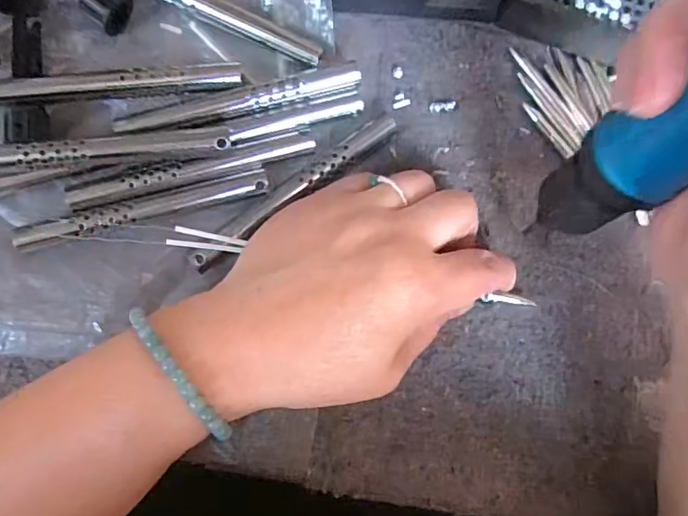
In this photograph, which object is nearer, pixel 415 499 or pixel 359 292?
pixel 359 292

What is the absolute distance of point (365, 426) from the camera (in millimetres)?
243

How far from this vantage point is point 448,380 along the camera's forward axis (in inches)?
9.95

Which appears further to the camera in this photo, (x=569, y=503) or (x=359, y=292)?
(x=569, y=503)

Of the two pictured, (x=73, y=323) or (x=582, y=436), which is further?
(x=582, y=436)

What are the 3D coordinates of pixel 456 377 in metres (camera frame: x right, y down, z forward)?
(0.051, 0.055, 0.254)

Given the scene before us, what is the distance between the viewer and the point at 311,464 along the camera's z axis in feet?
0.788

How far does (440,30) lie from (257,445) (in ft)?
0.694

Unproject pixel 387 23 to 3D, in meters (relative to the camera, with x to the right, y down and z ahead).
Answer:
(0.020, -0.110, 0.273)

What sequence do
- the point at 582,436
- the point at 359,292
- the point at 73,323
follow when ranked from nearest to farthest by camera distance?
the point at 359,292, the point at 73,323, the point at 582,436

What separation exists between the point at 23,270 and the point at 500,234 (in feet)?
0.707

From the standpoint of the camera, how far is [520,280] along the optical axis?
0.868 feet

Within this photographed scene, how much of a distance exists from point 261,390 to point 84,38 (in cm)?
17.9

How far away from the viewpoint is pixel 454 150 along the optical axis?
10.56 inches

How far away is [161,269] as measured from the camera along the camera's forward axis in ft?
0.795

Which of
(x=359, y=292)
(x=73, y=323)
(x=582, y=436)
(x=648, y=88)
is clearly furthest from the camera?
(x=582, y=436)

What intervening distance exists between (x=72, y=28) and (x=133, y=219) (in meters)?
0.091

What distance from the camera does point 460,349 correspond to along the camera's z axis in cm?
25.6

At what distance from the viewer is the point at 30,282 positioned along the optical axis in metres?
0.236

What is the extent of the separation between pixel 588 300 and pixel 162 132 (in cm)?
21.0

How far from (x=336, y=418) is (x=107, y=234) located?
0.127m

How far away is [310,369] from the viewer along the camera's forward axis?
0.193 metres

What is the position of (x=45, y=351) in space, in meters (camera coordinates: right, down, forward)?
(-0.128, 0.040, 0.232)
